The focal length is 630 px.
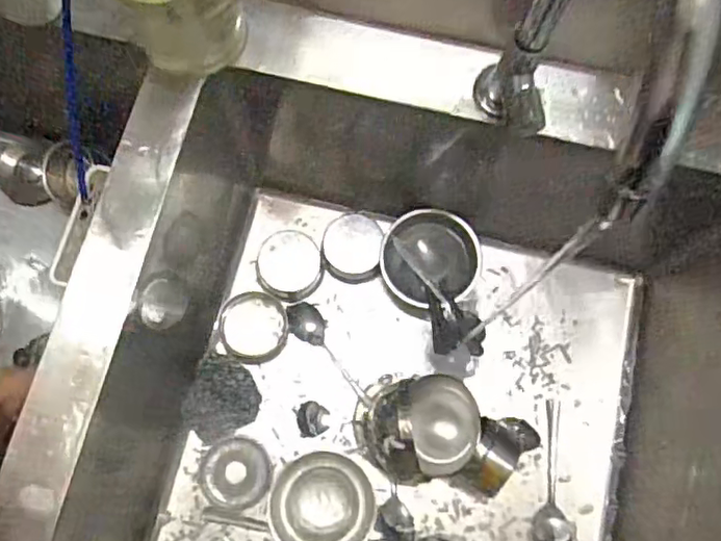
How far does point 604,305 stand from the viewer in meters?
0.77

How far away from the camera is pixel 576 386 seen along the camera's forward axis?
74.4 cm

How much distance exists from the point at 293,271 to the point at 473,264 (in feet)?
0.70

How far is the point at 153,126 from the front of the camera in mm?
529

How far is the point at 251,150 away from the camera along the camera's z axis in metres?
0.74

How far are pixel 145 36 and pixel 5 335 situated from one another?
45.4 cm

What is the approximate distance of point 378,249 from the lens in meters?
0.74

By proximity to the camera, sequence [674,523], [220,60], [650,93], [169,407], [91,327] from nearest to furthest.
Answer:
[650,93] < [91,327] < [220,60] < [674,523] < [169,407]

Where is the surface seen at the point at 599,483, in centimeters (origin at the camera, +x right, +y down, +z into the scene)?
(27.1, 24.1, 70.9)

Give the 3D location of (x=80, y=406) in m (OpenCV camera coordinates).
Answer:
(-0.208, 0.101, 0.467)

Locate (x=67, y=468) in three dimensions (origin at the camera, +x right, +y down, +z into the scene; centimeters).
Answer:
(-21.4, 14.5, 45.8)

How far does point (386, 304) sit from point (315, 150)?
0.691 feet

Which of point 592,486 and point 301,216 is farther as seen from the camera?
point 301,216

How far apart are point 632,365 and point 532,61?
43.1cm

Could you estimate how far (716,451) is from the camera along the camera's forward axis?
1.802 feet

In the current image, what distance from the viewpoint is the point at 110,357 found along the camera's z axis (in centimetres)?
47.5

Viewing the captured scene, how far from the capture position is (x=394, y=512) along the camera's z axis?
2.313ft

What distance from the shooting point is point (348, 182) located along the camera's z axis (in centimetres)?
79.9

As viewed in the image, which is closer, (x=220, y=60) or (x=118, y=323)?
(x=118, y=323)

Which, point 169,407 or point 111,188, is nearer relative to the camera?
point 111,188

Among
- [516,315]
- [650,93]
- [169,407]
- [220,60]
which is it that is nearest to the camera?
[650,93]

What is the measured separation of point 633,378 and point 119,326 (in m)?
0.58

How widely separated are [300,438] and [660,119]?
1.926ft
